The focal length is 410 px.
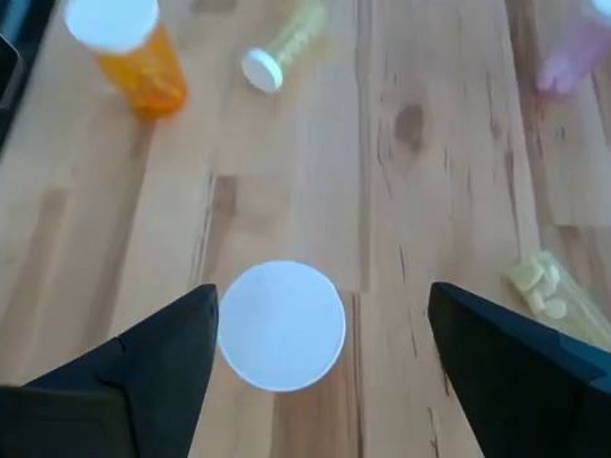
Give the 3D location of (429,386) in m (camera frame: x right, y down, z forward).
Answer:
(0.059, 0.075, 0.198)

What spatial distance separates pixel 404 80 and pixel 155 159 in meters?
0.16

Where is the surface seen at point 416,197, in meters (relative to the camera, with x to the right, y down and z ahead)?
(0.062, -0.017, 0.231)

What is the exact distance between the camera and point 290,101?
256mm

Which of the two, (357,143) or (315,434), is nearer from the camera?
(315,434)

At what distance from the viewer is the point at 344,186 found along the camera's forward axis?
0.771 feet

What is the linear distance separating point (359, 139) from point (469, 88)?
7.7 centimetres

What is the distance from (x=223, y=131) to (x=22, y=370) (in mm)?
169

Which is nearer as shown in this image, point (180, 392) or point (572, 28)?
point (180, 392)

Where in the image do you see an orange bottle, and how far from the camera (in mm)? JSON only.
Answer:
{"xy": [138, 57], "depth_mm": 203}

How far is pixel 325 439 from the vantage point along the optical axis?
0.625ft

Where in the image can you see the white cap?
(283, 325)

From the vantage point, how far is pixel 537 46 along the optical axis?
10.43 inches

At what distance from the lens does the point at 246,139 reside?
247mm

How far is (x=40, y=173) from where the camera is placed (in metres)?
0.24

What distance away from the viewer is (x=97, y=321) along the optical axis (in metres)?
0.21

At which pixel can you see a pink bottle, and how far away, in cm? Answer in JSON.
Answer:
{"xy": [583, 43], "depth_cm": 21.2}

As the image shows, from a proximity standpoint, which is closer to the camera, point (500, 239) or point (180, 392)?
point (180, 392)

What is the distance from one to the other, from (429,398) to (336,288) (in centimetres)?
6.8

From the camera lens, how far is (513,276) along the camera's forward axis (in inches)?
8.46
